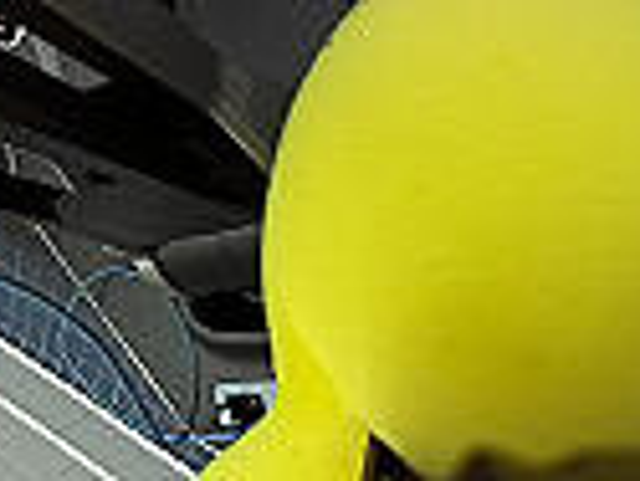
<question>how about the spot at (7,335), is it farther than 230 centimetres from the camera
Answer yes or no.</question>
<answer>No</answer>
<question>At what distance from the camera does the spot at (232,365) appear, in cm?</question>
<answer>43.2 centimetres</answer>
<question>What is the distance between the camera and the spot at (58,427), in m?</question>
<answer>0.950 metres</answer>
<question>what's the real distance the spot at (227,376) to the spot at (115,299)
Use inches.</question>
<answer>5.9 inches</answer>
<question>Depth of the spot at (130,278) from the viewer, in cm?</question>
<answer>46.7 centimetres</answer>
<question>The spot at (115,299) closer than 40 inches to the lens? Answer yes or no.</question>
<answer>Yes</answer>
